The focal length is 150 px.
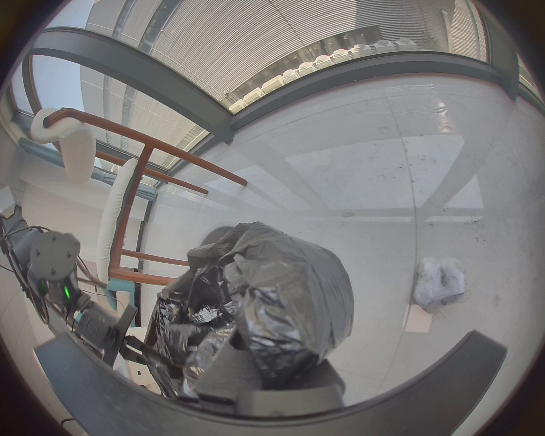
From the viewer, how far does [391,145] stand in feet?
0.97

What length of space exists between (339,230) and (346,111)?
15.79 inches

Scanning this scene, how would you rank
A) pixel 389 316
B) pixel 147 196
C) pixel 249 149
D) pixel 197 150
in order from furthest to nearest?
pixel 147 196
pixel 197 150
pixel 249 149
pixel 389 316

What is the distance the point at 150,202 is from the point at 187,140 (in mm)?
1738

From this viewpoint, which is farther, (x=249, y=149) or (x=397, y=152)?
(x=249, y=149)

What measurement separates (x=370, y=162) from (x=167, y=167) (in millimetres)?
2022

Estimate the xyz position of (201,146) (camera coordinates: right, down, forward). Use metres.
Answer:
(-0.535, -0.551, 0.991)

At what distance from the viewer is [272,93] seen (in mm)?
588

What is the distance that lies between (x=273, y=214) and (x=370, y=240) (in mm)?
293

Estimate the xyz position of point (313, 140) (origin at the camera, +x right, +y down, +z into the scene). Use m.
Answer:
(0.142, -0.260, 0.448)

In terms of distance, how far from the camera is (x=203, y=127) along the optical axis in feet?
2.29

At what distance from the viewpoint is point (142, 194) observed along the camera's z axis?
6.075ft

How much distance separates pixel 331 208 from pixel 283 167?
0.762 ft

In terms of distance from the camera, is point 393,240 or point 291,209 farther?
point 291,209

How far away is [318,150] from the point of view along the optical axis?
429 millimetres

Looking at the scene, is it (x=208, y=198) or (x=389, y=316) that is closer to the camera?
(x=389, y=316)

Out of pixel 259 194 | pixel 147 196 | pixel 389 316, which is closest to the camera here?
pixel 389 316

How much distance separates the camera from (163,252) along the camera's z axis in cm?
115.2

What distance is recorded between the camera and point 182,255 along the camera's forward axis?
33.94 inches

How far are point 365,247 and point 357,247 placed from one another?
0.02 metres

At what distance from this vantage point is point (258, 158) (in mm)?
600

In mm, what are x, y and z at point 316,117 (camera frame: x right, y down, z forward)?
(166, -373, 463)

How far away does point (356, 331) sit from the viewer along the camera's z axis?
10.00 inches
